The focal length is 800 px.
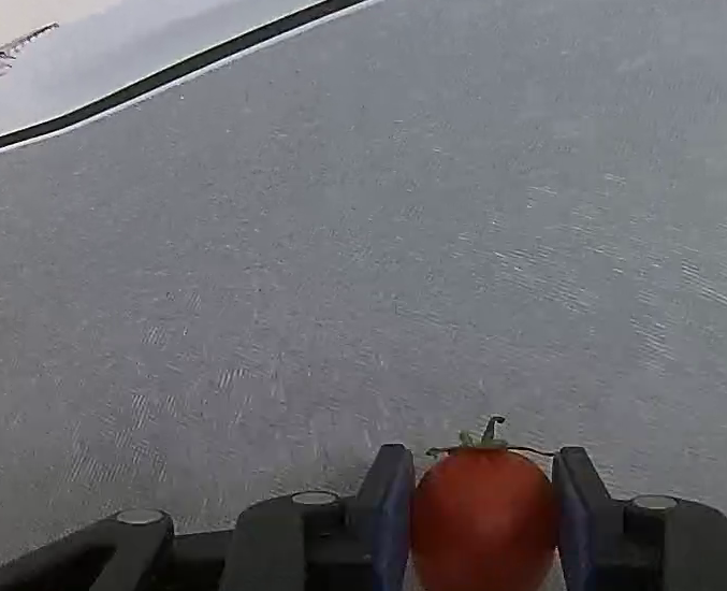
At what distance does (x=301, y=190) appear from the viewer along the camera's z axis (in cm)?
22.2

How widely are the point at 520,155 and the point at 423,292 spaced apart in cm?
5.0

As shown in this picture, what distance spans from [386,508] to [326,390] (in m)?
0.08

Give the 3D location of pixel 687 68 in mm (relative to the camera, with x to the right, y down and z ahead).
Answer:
(98, -70, 222)

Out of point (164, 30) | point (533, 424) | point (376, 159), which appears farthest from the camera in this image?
point (164, 30)

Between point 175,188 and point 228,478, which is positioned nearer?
point 228,478

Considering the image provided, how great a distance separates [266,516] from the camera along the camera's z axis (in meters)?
0.10

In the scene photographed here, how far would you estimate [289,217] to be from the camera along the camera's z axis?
21.8cm

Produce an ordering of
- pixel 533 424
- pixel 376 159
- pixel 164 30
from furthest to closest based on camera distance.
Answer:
pixel 164 30 > pixel 376 159 > pixel 533 424

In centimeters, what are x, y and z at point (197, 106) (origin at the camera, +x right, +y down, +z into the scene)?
(-5.3, -5.8, 24.3)

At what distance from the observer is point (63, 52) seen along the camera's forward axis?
0.26 m

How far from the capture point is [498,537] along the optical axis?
0.13 metres

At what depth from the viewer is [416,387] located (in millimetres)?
189

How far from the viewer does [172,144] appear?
9.33 inches

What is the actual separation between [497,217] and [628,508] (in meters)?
0.12

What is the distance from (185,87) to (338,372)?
0.370 feet

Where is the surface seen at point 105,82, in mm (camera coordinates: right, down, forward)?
(-89, -70, 254)

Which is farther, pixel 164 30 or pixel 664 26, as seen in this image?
pixel 164 30

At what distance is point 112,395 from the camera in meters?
0.20

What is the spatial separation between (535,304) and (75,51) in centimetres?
18.4

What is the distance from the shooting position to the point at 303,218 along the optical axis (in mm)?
217

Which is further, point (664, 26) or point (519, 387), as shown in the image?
point (664, 26)

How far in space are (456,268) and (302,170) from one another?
2.15 inches
